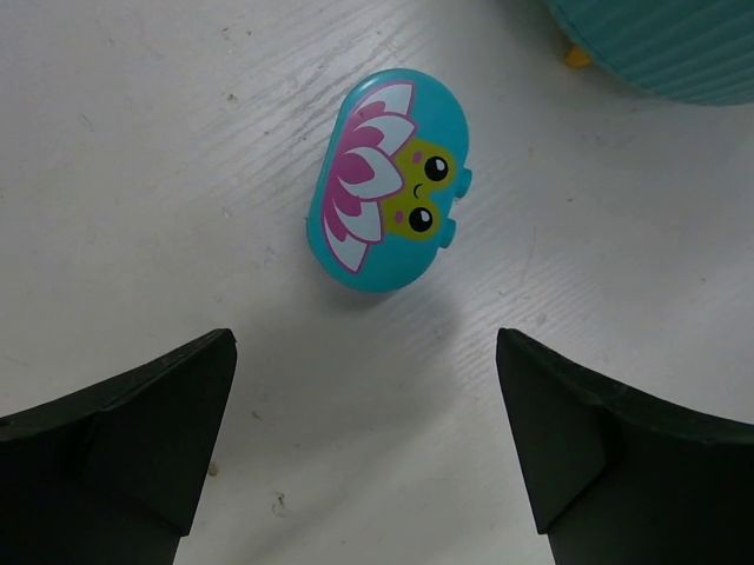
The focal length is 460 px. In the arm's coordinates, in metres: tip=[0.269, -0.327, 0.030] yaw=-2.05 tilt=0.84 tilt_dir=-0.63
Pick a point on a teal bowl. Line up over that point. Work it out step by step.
Teal bowl: at (685, 50)
Going straight down, the gripper lands at: (357, 332)
Gap right in the image ~ 0.082 m
Gap up in the image ~ 0.080 m
Image right, in the arm's axes = (cos(yaw), sin(yaw)) = (cos(-2.05), sin(-2.05)) = (-0.461, -0.887)
Image up, in the arm's axes = (-sin(yaw), cos(yaw)) = (0.887, -0.461)
Move = gap right * image right + gap up * image up = 0.082 * (-0.461, -0.887) + 0.080 * (0.887, -0.461) = (0.033, -0.110) m
Target = tip + move = (0.269, -0.327) + (0.033, -0.110) = (0.302, -0.437) m
Length of the move = sqrt(0.033**2 + (-0.110)**2) = 0.115 m
Lined up before moving (within 0.02 m)? 0.115 >= 0.02, so no
